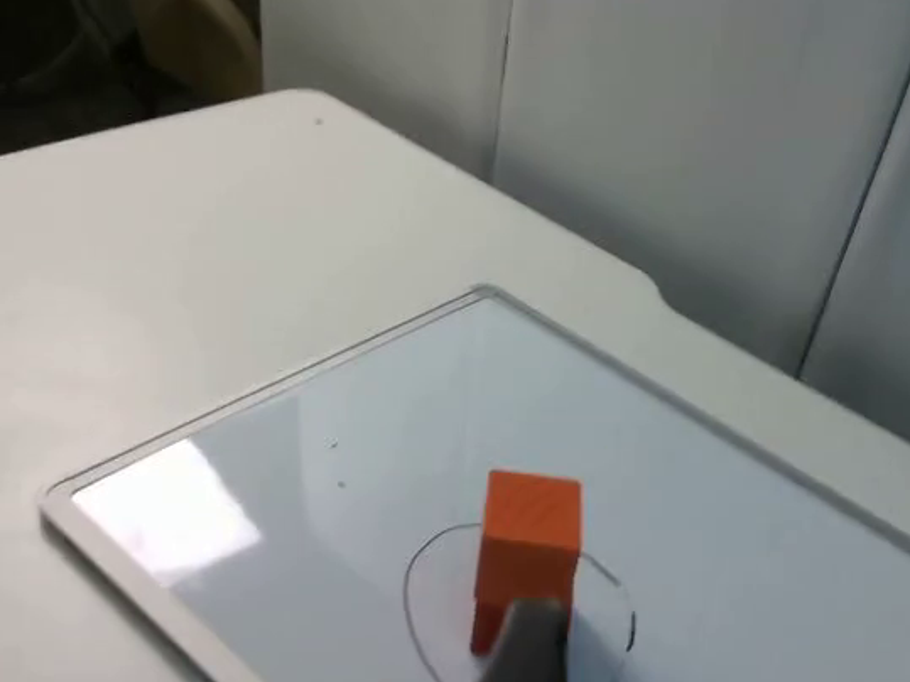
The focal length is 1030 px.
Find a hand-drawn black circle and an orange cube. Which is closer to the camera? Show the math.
Hand-drawn black circle: at (610, 578), depth ~ 61.2 cm
Orange cube: at (530, 544), depth ~ 49.4 cm
Comparison: 49.4 < 61.2
Closer: orange cube
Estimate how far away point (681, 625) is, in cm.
59.2
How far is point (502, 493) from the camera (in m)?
0.514
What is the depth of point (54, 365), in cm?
70.6
